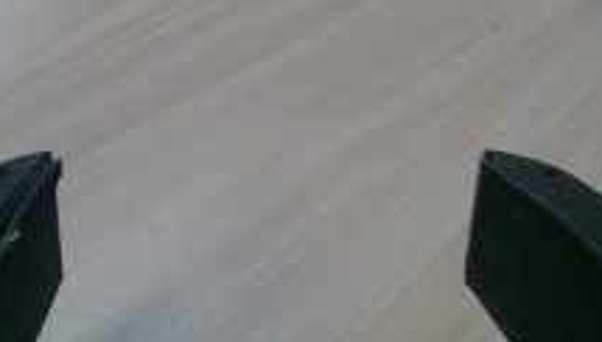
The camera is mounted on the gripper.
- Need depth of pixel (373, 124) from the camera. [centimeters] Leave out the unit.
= 20.6
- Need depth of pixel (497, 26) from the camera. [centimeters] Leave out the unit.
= 26.4
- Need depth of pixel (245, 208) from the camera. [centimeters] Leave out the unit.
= 16.9
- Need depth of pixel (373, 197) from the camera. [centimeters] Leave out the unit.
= 18.8
